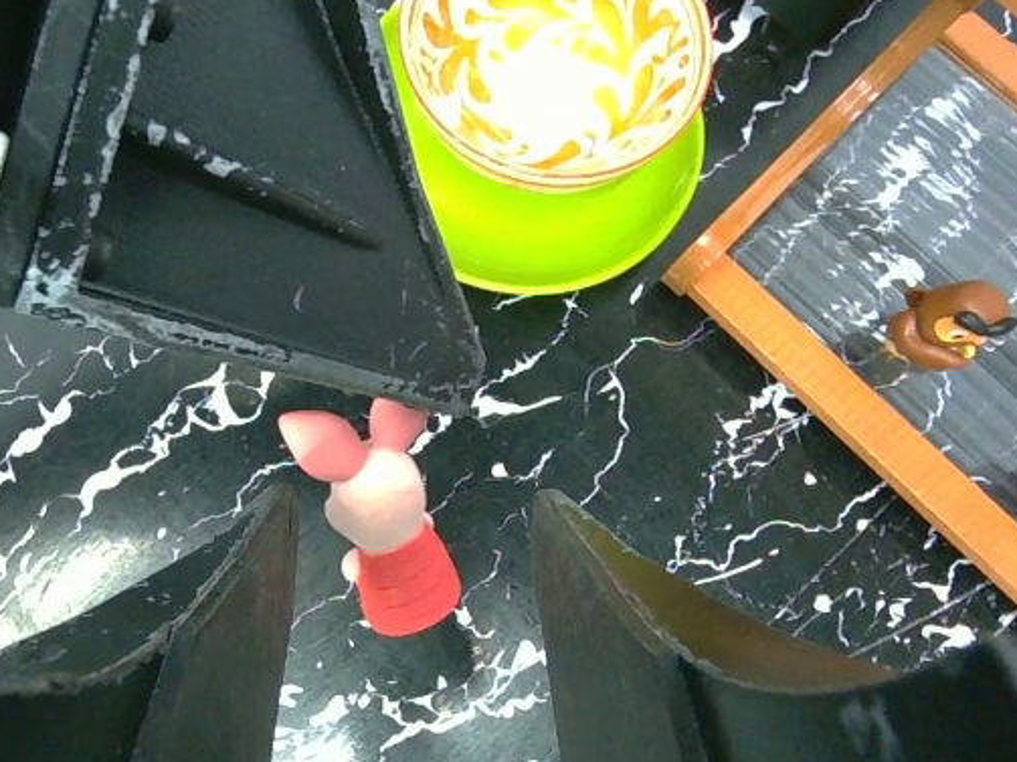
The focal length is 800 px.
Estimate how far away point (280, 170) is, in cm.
10.7
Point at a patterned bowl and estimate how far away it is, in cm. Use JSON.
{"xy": [557, 31], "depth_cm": 32.7}
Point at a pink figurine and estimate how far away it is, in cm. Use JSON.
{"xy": [399, 562], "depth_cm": 15.1}
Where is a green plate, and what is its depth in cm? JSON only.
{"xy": [516, 243], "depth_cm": 32.7}
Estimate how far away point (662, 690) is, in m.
0.070
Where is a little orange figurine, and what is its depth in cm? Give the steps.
Position in the image: (947, 324)
Opposite edges: (951, 286), (951, 368)
Size in pixels = 368 − 286 = 82 px
Real size ≈ 2.9 cm
Distance from the camera = focal length × real size ÷ size in pixels = 800 × 2.9 ÷ 82 = 28.3 cm
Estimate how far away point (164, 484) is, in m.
0.308
